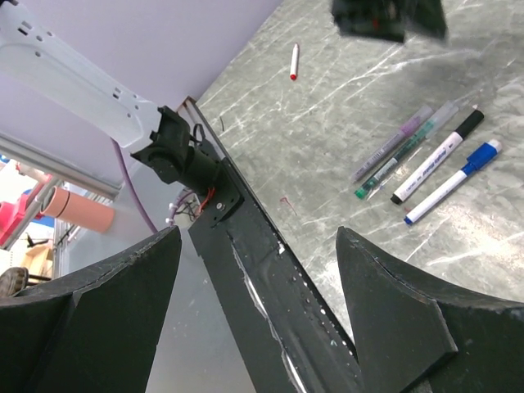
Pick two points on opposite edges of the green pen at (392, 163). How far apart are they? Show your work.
True size ~ 14.2 cm
Opposite edges: (357, 196), (454, 105)
Apparent size = sqrt((454 - 357)**2 + (196 - 105)**2) = 133 px
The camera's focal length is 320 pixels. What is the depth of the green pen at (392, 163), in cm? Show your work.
Distance = focal length * true size / apparent size = 320 * 14.2 / 133 = 34.2 cm
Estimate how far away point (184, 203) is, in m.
0.59
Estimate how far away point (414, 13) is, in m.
0.29
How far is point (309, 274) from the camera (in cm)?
37.2
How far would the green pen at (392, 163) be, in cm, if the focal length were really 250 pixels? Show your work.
Distance = focal length * true size / apparent size = 250 * 14.2 / 133 = 26.7 cm
